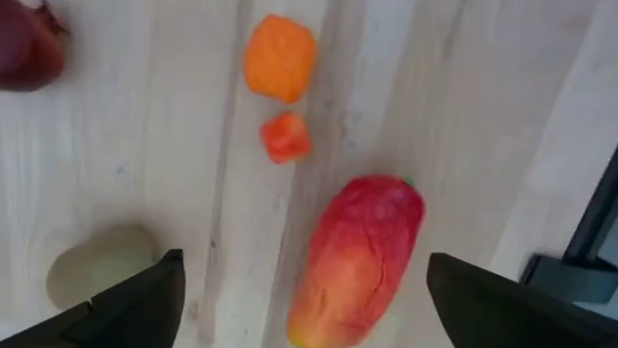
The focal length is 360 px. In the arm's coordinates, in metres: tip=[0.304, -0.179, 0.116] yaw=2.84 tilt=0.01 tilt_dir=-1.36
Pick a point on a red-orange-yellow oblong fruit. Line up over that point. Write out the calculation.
Red-orange-yellow oblong fruit: pixel (362, 242)
Where the gripper would land: (290, 170)
Error right in the picture ≈ 0.035 m
Error up in the picture ≈ -0.026 m
Picture right, in the arm's axes = (cos(yaw), sin(yaw)) = (cos(2.84), sin(2.84)) = (-0.955, 0.297)
Picture up, in the arm's axes = (-sin(yaw), cos(yaw)) = (-0.297, -0.955)
Move = error right × picture right + error up × picture up = 0.035 × (-0.955, 0.297) + (-0.026) × (-0.297, -0.955) = (-0.026, 0.035) m
Goal = tip + move = (0.304, -0.179) + (-0.026, 0.035) = (0.278, -0.144) m
Distance to move = √((-0.026)² + 0.035²) = 0.044 m
Lined up already (within 0.02 m)? 0.044 ≥ 0.02, so no
